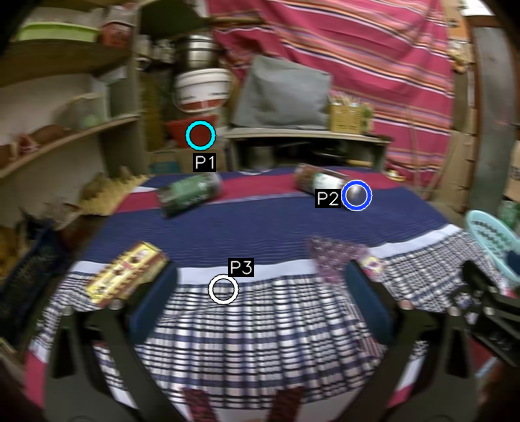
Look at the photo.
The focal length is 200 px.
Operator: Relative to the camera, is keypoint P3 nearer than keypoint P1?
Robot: yes
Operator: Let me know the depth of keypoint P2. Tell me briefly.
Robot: Roughly 32.6 cm.
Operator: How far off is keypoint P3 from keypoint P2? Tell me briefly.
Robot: Estimated: 26.7 cm.
